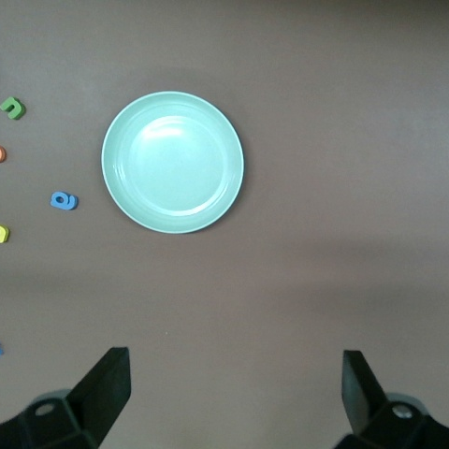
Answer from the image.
Q: Determine the physical width of the blue plate at x=172, y=159.
a) 18.6 inches
b) 5.0 inches
c) 12.0 inches
d) 7.8 inches
A: d
Q: The blue plate at x=172, y=159 is how far from the camera?
a) 30.2 inches
b) 20.9 inches
A: b
